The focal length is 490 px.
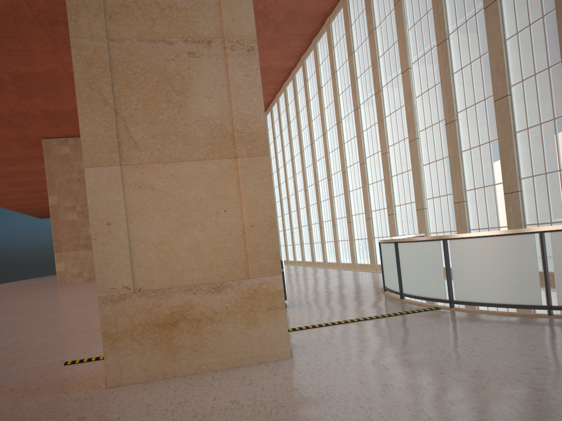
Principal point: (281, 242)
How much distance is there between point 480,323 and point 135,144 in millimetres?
7249

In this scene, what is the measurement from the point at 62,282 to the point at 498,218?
2054 inches

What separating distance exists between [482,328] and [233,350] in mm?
4664

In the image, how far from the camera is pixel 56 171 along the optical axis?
5789 cm

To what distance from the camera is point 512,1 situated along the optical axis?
17.0 m

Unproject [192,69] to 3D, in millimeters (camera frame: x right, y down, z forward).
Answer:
(-1480, -2910, 8160)

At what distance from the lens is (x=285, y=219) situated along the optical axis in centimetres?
5263

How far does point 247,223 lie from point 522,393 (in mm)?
4758

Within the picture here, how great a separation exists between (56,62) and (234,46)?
3397 cm

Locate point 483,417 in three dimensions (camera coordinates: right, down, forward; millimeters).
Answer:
(2066, 1791, 4960)

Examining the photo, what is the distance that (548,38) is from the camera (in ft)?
51.5

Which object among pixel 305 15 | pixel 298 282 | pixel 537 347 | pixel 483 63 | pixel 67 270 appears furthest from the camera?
pixel 67 270

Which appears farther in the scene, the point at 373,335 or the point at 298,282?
the point at 298,282

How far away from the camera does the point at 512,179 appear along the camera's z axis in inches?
698

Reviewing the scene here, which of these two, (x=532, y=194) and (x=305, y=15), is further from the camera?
(x=305, y=15)

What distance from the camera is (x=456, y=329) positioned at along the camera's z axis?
924 centimetres

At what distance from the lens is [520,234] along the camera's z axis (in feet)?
32.2

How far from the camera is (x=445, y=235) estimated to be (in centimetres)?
1146

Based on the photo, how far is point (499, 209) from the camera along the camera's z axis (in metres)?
18.8

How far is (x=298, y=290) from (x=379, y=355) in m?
12.1

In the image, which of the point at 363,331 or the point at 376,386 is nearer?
the point at 376,386

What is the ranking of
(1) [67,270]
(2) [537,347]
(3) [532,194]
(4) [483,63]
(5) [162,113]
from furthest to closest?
1. (1) [67,270]
2. (4) [483,63]
3. (3) [532,194]
4. (5) [162,113]
5. (2) [537,347]

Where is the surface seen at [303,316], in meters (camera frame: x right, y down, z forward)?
(0.61, 1.97, 12.95)
